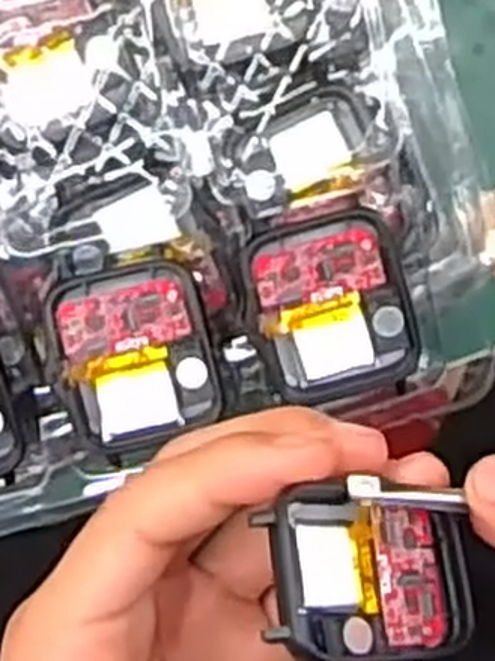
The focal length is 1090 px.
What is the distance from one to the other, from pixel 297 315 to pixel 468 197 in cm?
5.3

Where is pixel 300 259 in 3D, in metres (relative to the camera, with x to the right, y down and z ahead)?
(0.013, -0.016, 0.259)

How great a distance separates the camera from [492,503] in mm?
213

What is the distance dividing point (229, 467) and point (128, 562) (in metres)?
0.031

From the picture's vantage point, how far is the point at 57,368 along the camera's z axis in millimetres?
262

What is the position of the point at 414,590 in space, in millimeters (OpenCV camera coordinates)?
(34, 54, 220)

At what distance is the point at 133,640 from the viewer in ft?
0.780

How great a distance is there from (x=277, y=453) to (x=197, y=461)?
0.017m

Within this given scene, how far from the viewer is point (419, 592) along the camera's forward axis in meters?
0.221

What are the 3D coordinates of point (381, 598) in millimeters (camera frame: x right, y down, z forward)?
(27, 54, 217)

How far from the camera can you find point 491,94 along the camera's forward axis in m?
0.326

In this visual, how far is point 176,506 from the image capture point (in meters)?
0.221

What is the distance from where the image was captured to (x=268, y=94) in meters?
0.259

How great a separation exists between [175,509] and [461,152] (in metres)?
0.116

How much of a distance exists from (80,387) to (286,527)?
0.075 metres

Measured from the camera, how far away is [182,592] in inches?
10.20

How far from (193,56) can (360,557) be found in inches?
4.78

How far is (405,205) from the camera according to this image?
0.268 meters
